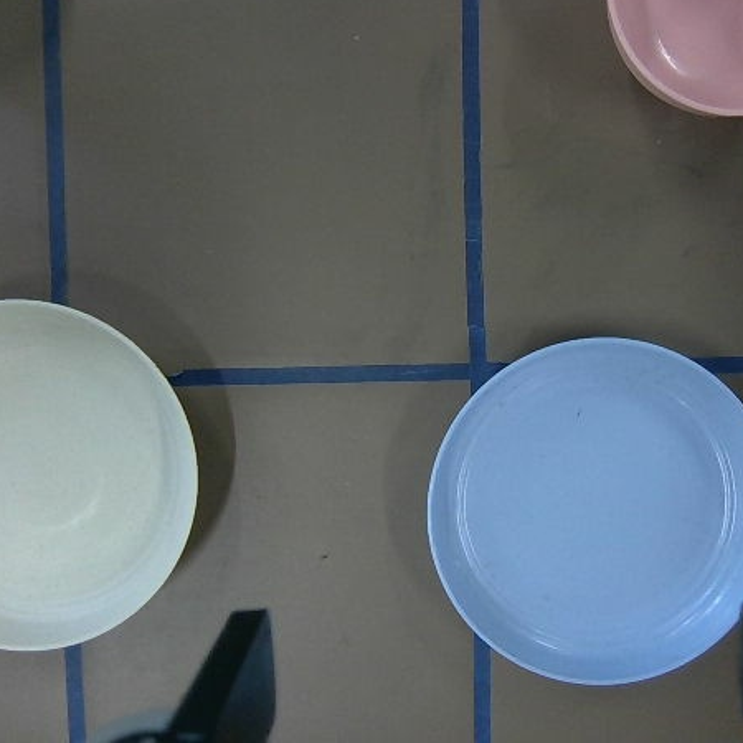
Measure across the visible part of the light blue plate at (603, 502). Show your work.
True size ≈ 20.1 cm
Opposite edges: (602, 339), (602, 684)
Size in pixels = 684 - 339 = 345 px
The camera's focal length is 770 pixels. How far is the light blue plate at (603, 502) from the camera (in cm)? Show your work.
Distance = focal length · true size / size in pixels = 770 · 20.1 / 345 = 44.9 cm
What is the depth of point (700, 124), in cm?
45.0
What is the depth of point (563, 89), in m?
0.449
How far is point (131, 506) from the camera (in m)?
0.452
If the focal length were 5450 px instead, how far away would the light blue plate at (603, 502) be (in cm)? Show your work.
Distance = focal length · true size / size in pixels = 5450 · 20.1 / 345 = 317.5 cm
